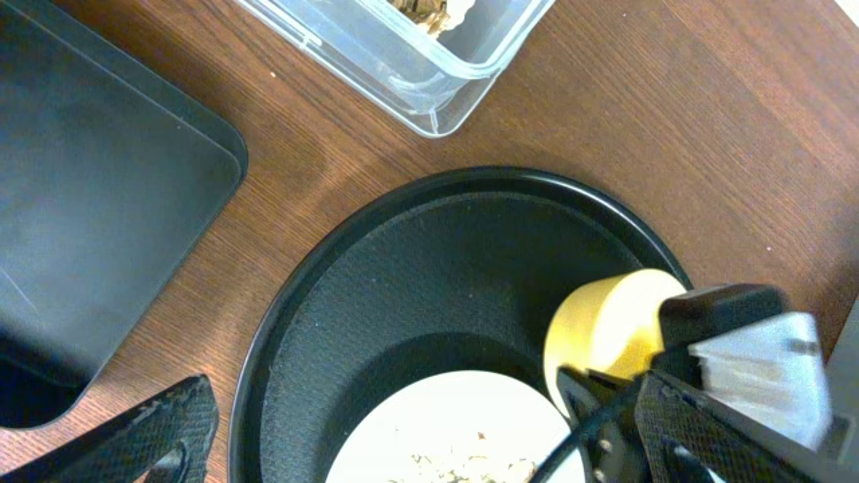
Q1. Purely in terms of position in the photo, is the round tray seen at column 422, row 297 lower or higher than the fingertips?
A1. higher

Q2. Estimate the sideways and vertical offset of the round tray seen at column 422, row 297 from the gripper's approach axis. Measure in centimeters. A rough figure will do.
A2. left 1, down 10

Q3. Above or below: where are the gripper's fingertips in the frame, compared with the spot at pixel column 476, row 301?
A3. below

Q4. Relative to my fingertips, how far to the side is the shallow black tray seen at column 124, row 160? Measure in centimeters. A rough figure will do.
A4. left 18

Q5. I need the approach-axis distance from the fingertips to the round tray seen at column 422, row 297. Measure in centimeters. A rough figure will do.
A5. 19

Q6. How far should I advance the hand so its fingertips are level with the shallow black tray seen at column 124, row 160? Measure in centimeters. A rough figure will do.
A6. 18

